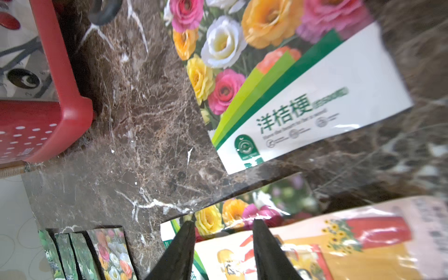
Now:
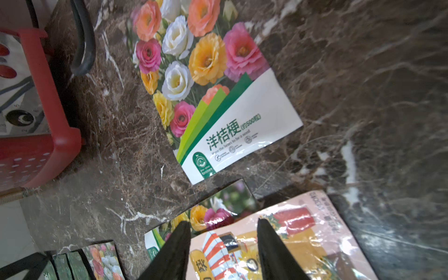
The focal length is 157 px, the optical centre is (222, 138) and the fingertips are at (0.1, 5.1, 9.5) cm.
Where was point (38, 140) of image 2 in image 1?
[44, 107]
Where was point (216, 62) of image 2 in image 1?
[285, 16]
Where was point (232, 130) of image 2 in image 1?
[298, 109]
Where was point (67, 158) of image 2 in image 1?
[75, 132]
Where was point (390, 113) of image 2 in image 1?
out of view
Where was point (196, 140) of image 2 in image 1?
[242, 119]
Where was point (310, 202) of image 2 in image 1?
[412, 211]
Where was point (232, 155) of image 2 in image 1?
[292, 141]
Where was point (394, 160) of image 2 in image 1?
out of view
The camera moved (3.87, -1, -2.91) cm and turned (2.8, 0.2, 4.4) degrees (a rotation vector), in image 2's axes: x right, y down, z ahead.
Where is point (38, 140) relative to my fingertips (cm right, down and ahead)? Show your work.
Match in image 1: (44, 107)
Lens distortion: small, but non-square pixels can throw off triangulation
Estimated depth ~ 19.6 cm
Right of the camera = (x - centre x) * depth / focal length = (38 - 222) * 19.6 / 157 = -23.0 cm
Down from the camera = (y - centre y) * depth / focal length = (140 - 138) * 19.6 / 157 = 0.2 cm
Offset = (right, down, depth) - fingertips = (-23.0, 0.2, 19.6) - (0.1, 5.1, 9.5) = (-23.1, -4.9, 10.1) cm
Is that point where the fingertips would close? no
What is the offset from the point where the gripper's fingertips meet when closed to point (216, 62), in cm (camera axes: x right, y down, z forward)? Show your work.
Match in image 1: (285, 16)
Lens distortion: small
Without the rotation = (285, 16) rotated by (-2.8, -0.2, -4.4) degrees = (273, 24)
Disparity in x = 273 - 216 = 57 px
Pixels from centre = 273 - 222 = 51 px
Depth = (focal length * move right - pixels from centre * move ahead) / disparity = (157 * 3.87 - 51 * (-2.91)) / 57 = (607.59 - (-148.41)) / 57 = 756 / 57 = 13.3 cm
Right of the camera ~ -0.6 cm
Down from the camera ~ -6.0 cm
Offset = (right, down, depth) - fingertips = (-0.6, -6.0, 13.3) - (0.1, 5.1, 9.5) = (-0.7, -11.1, 3.8) cm
Is that point where the fingertips would close? no
